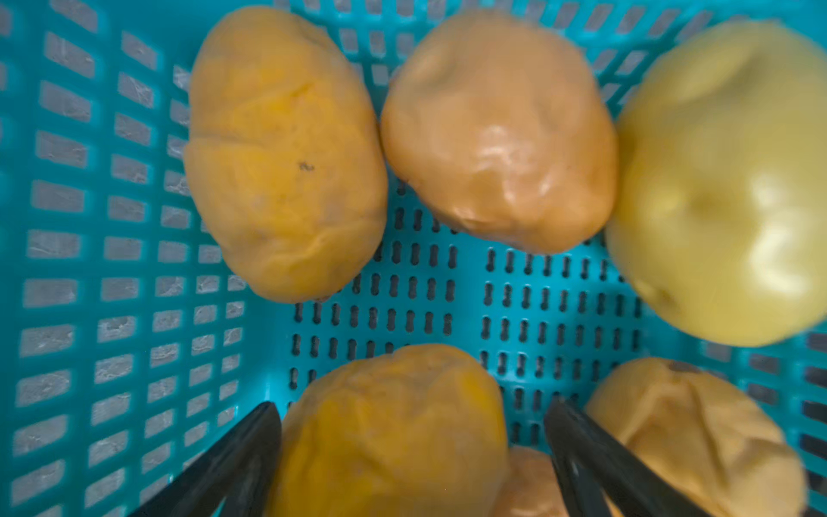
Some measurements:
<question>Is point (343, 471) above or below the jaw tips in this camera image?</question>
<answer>below</answer>
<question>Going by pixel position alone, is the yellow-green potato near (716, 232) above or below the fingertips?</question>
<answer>above</answer>
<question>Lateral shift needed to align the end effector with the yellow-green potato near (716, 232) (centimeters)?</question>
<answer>8.8 centimetres to the right</answer>
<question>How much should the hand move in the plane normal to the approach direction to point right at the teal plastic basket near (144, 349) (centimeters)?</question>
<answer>8.5 centimetres to the left and 2.3 centimetres up</answer>
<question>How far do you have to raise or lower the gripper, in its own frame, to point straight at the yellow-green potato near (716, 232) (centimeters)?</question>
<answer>5.7 centimetres up</answer>
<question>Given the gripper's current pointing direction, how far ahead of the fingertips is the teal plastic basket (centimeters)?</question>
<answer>about 0.8 centimetres</answer>
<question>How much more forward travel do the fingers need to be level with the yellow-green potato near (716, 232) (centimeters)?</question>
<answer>about 1.6 centimetres</answer>
